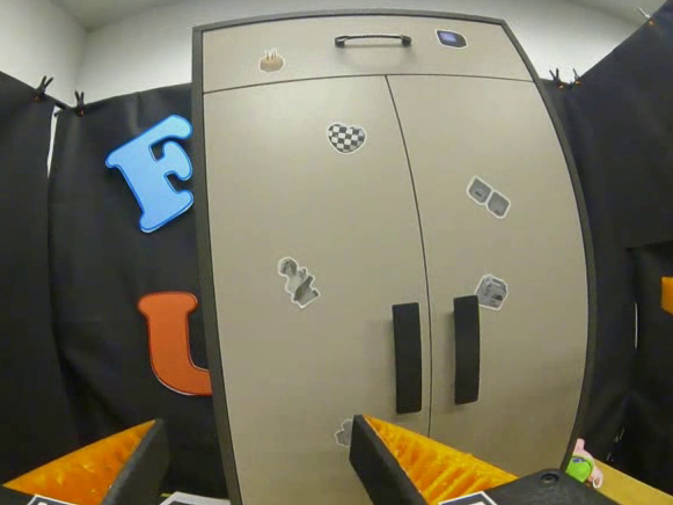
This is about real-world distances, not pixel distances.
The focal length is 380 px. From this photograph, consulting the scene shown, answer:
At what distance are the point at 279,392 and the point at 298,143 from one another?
36.4cm

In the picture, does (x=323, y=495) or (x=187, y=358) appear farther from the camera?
(x=187, y=358)

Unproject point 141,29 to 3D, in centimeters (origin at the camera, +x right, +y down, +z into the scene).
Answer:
(-97.2, -140.5, 146.4)

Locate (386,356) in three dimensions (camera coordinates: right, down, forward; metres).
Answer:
(0.067, 0.148, 0.455)

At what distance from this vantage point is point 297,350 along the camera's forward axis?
0.447 meters

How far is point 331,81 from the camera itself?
0.458 metres

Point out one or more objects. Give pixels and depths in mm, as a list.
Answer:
- tall beige shoe cabinet (363, 292): 457 mm
- dark handle (372, 39): 456 mm

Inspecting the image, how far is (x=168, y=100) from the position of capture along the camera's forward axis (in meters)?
0.976

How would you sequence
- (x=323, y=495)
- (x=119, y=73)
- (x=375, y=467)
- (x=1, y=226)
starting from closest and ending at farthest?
(x=375, y=467) → (x=323, y=495) → (x=1, y=226) → (x=119, y=73)

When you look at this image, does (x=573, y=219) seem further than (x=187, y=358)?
No

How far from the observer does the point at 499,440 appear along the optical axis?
45.6cm

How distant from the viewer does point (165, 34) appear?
1461 millimetres

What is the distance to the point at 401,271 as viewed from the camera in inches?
18.13

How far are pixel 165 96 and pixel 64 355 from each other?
97.0 centimetres

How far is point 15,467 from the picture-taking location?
0.533 meters

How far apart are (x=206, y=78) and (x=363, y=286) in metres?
0.388

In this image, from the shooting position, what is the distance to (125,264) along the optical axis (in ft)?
2.981

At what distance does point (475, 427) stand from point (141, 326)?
2.829 feet
